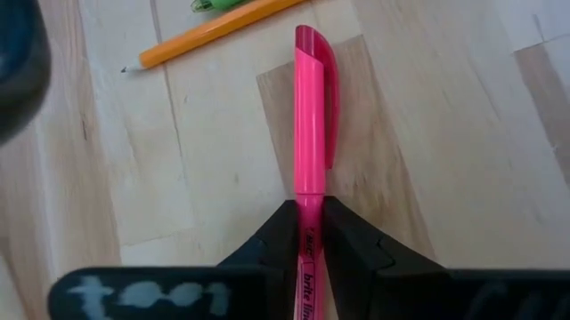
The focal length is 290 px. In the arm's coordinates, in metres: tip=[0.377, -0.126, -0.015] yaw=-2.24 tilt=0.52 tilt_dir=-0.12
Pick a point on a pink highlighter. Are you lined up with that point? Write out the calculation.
Pink highlighter: pixel (312, 116)
Going straight down, the gripper lands at: (313, 213)
Offset right in the image: about 0.003 m
Offset up in the image: about 0.033 m
Image right, in the arm's axes = (cos(yaw), sin(yaw)) = (cos(-2.24), sin(-2.24)) = (-0.620, -0.784)
Image up, in the arm's axes = (-sin(yaw), cos(yaw)) = (0.784, -0.620)
Move = offset right * image right + offset up * image up = 0.003 * (-0.620, -0.784) + 0.033 * (0.784, -0.620) = (0.024, -0.023) m
Target = tip + move = (0.377, -0.126) + (0.024, -0.023) = (0.401, -0.149) m
Length of the move = sqrt(0.024^2 + (-0.023)^2) = 0.033 m
Lined up (within 0.02 m)? 0.033 >= 0.02, so no
